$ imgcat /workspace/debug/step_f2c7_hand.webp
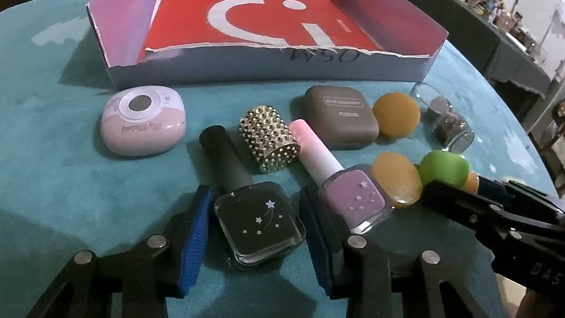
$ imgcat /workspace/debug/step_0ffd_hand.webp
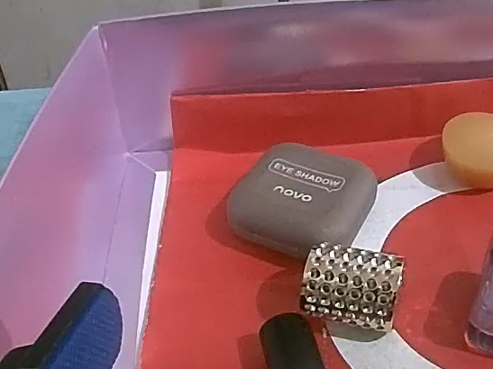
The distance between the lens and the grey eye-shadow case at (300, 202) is 198 millimeters.
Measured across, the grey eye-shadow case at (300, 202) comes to 48 millimeters.
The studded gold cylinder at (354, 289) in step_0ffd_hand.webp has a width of 30 millimeters.
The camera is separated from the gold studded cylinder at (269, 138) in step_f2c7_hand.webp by 134 millimeters.
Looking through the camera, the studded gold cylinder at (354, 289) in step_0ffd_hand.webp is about 167 millimeters away.
